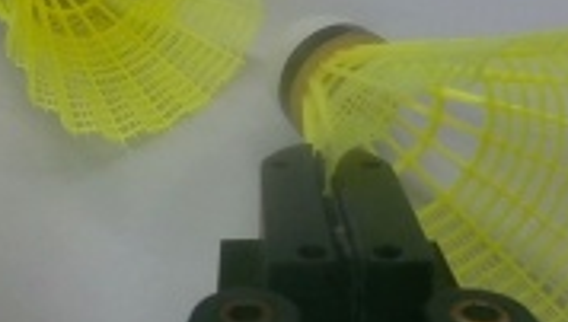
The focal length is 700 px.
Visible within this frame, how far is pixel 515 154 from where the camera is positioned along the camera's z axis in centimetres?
14.3

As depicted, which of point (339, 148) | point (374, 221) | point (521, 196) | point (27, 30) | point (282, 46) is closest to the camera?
point (374, 221)

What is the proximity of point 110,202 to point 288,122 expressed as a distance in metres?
0.047

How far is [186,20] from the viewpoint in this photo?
184mm

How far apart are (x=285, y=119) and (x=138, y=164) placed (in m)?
0.037

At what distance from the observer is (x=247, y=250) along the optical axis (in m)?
0.093

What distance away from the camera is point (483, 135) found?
14.7 centimetres

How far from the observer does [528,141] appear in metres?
0.142

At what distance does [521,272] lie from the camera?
0.131 meters

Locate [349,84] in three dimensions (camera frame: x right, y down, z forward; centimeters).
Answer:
(1.2, -1.4, 12.8)

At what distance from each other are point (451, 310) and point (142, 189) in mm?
103

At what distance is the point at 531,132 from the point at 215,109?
76 millimetres

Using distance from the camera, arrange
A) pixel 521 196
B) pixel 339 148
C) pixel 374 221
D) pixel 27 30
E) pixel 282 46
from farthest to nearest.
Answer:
1. pixel 282 46
2. pixel 27 30
3. pixel 521 196
4. pixel 339 148
5. pixel 374 221

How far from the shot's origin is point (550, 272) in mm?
130

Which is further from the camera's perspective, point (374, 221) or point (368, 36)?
point (368, 36)

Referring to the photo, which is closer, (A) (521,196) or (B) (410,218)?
(B) (410,218)

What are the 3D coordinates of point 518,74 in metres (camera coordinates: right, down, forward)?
(0.046, -0.017, 0.138)

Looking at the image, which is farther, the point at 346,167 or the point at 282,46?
the point at 282,46

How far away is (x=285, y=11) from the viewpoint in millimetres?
199

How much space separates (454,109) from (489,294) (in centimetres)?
8.8

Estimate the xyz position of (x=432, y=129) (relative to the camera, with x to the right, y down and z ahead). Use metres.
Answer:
(0.032, -0.007, 0.152)

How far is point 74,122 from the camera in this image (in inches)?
6.20
